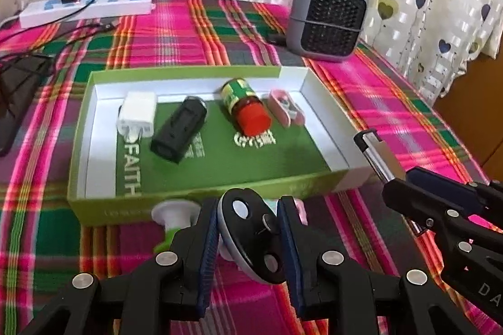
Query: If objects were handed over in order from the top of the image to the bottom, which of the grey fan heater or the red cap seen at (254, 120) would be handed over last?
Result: the red cap
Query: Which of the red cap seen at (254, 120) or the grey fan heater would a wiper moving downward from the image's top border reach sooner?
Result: the grey fan heater
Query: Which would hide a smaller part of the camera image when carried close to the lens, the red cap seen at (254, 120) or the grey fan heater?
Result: the red cap
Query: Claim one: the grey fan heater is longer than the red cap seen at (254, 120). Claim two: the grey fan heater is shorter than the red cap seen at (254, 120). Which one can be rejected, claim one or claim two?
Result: claim two
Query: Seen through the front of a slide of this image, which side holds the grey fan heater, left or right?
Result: right
